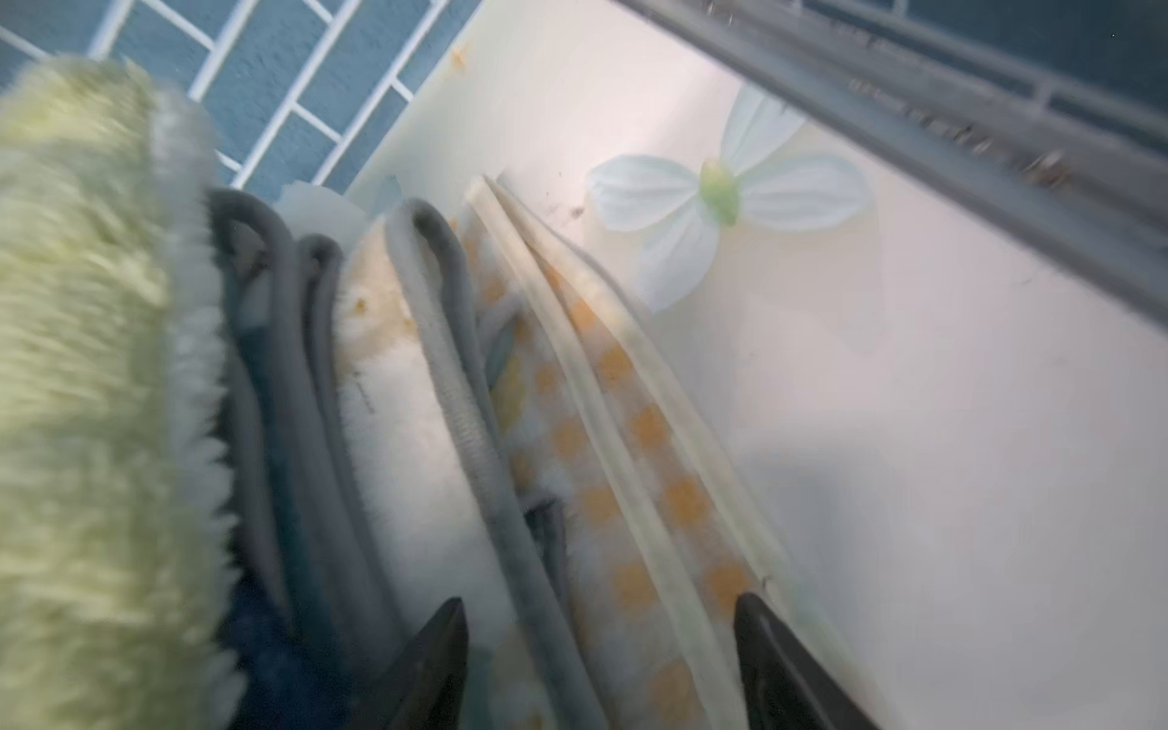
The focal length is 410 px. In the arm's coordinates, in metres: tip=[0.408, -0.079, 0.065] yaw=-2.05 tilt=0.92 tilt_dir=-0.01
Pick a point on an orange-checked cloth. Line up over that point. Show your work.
Orange-checked cloth: pixel (601, 443)
Going straight down, the gripper lands at: (660, 588)
Offset right in the picture: about -0.021 m
Offset up in the picture: about 0.045 m
Picture right, in the arm's axes = (cos(yaw), sin(yaw)) = (cos(-2.05), sin(-2.05)) = (-0.461, -0.887)
Picture up, in the arm's axes = (-sin(yaw), cos(yaw)) = (0.887, -0.461)
Move = offset right * picture right + offset up * picture up = -0.021 * (-0.461, -0.887) + 0.045 * (0.887, -0.461) = (0.050, -0.002) m
New position = tip + move = (0.408, -0.079) + (0.050, -0.002) = (0.458, -0.081) m
Length of the move = sqrt(0.050^2 + (-0.002)^2) = 0.050 m
Already lined up (within 0.02 m)? 0.050 >= 0.02, so no
